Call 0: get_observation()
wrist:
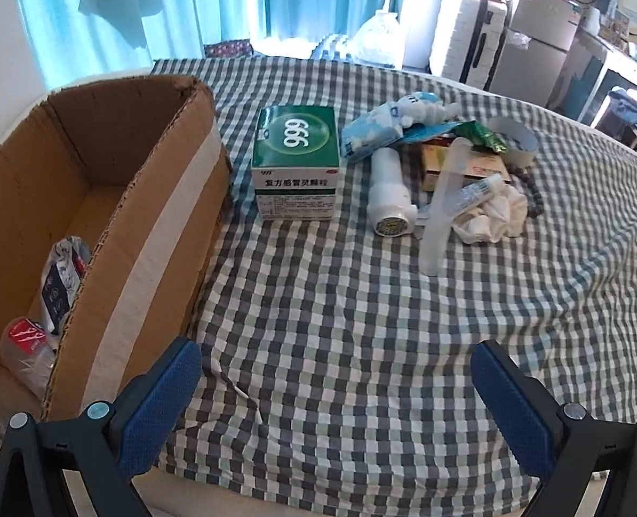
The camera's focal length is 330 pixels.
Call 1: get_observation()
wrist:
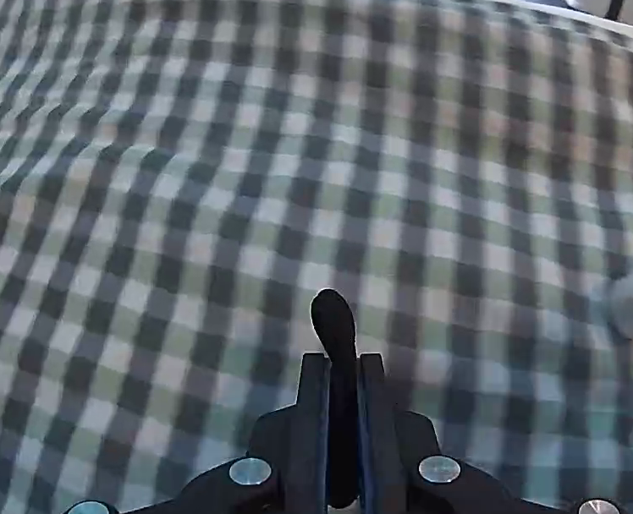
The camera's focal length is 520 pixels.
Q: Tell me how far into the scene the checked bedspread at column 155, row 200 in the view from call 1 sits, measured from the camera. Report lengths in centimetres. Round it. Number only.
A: 17
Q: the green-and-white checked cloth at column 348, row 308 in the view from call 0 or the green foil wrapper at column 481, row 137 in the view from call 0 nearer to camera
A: green-and-white checked cloth
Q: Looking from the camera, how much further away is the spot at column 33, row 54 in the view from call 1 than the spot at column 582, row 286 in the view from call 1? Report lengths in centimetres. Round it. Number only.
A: 6
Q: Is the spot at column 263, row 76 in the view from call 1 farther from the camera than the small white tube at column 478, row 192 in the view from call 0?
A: No
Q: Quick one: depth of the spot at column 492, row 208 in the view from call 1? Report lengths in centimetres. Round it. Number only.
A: 17
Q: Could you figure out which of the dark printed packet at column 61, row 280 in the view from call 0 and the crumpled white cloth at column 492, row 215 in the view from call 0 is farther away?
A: crumpled white cloth
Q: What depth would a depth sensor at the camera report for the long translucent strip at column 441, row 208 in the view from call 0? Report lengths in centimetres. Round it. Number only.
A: 32
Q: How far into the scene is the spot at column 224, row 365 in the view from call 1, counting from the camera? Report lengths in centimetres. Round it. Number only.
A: 15
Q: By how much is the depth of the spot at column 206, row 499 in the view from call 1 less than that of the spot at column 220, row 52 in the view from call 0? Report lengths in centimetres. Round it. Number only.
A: 132
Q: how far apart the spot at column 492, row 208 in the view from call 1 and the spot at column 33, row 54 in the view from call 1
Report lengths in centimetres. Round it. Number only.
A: 23
